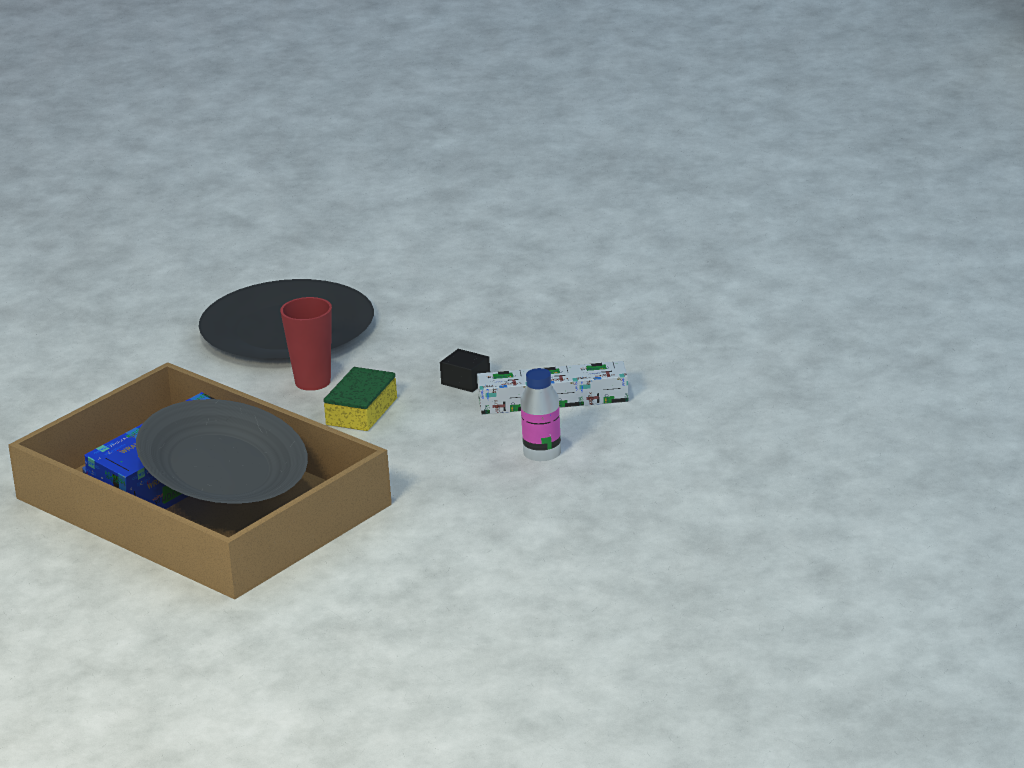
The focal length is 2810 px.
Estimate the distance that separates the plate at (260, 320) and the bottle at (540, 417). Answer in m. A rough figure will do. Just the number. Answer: 0.6
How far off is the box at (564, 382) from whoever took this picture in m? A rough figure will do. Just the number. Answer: 3.5
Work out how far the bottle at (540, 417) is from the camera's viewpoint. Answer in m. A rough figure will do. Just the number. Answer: 3.4
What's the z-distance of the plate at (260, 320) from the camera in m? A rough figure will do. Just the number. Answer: 3.8
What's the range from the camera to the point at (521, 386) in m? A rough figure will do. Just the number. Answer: 3.5
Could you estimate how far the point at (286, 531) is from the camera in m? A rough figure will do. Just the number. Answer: 3.2
